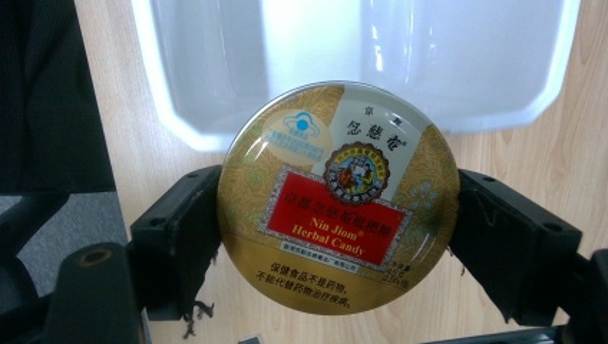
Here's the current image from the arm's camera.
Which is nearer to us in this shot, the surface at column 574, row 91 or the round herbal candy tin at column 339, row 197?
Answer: the round herbal candy tin at column 339, row 197
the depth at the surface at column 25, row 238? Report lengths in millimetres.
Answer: 381 millimetres
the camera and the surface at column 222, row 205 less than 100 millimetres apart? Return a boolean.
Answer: true
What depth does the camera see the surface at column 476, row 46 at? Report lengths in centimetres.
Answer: 25.8 centimetres
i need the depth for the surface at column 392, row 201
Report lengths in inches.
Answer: 3.3 inches
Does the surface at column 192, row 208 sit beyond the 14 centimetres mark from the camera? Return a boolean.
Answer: false
